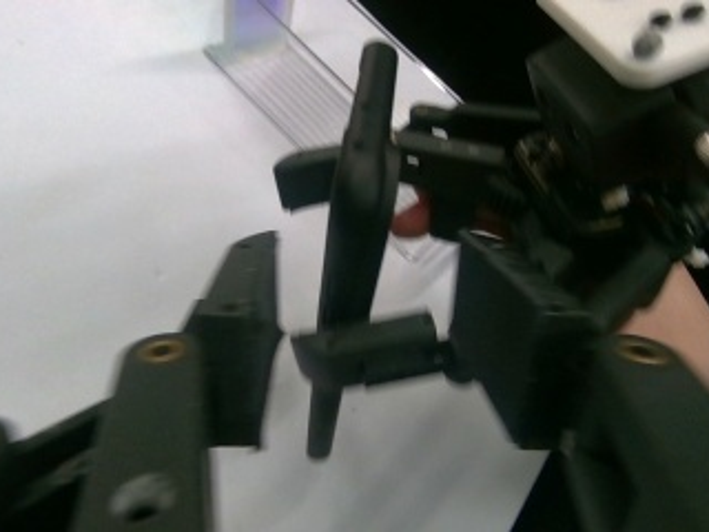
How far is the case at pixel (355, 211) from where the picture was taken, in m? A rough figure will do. 0.13 m.
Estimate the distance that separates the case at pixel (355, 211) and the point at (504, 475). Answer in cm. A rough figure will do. 25 cm.
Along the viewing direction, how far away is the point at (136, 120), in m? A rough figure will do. 0.32 m.
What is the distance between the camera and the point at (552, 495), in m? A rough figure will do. 0.32 m.
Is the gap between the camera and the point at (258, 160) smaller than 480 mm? Yes.
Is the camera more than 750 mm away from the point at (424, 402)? No.
